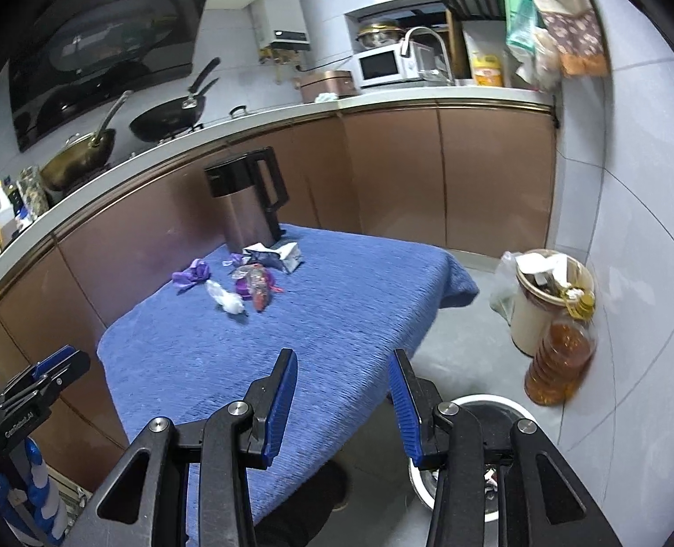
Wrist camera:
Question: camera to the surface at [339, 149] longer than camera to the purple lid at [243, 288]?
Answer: yes

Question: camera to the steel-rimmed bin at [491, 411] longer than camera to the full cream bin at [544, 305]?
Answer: no

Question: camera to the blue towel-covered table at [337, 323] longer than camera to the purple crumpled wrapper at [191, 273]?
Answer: no

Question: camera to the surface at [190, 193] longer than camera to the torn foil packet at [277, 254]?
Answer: yes

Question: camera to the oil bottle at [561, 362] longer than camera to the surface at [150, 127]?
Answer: no

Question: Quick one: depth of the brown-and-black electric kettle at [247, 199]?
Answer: Maybe 58.8 cm.

